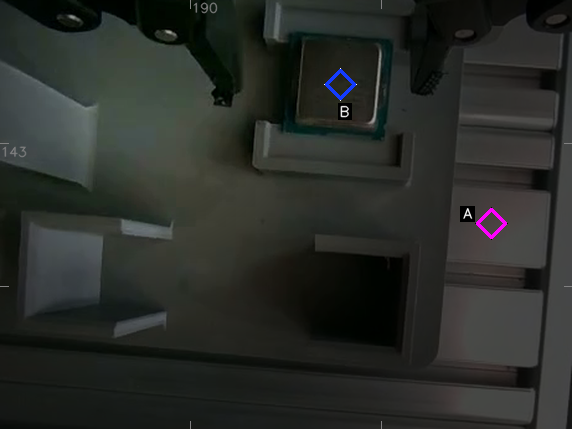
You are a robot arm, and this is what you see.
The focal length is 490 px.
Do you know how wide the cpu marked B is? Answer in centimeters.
3.6
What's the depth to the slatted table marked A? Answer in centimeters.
19.6
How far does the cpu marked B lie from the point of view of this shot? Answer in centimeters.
17.5
